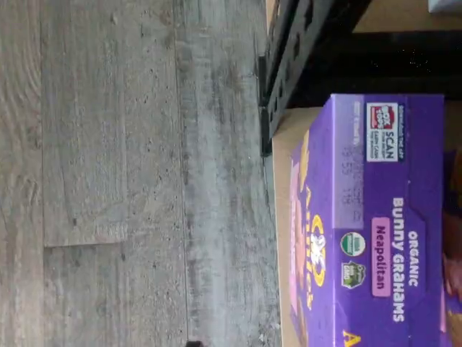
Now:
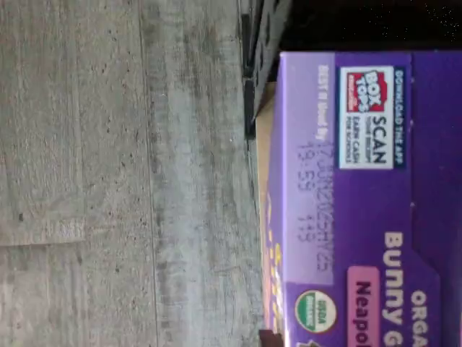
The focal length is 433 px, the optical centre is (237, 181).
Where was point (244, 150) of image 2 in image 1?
[260, 165]
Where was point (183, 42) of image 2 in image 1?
[210, 78]
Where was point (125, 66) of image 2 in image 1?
[163, 97]
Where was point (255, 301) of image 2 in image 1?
[269, 292]
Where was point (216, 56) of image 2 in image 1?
[237, 89]
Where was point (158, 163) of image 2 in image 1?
[189, 177]
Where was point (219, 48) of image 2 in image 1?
[239, 83]
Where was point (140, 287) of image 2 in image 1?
[173, 280]
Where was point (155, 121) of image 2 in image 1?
[187, 142]
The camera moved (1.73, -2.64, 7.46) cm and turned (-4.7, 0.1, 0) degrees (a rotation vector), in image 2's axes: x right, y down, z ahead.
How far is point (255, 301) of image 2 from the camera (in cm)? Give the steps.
Same point in image 1: (269, 292)
Lens distortion: small
Without the rotation = (269, 292) rotated by (4.7, -0.1, 0) degrees = (268, 255)
Shift in y = 255 − 301 = -46 px
Pixels from centre = 255 − 181 = 74 px
Depth = (focal length × move down − pixels from centre × move ahead) ÷ shift = (433 × (-2.64) − 74 × 7.46) ÷ (-46) = (-1143.12 − 552.04) ÷ (-46) = -1695.16 ÷ (-46) = 36.9 cm
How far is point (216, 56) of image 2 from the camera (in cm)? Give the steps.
Same point in image 1: (237, 89)
Lens distortion: small
Without the rotation = (237, 89) rotated by (4.7, -0.1, 0) degrees = (236, 51)
Shift in x = 236 − 216 = 20 px
Pixels from centre = 236 − 237 = -1 px
Depth = (focal length × move right − pixels from centre × move ahead) ÷ shift = (433 × 1.73 − (-1) × 7.46) ÷ 20 = (749.09 − (-7.46)) ÷ 20 = 756.55 ÷ 20 = 37.8 cm
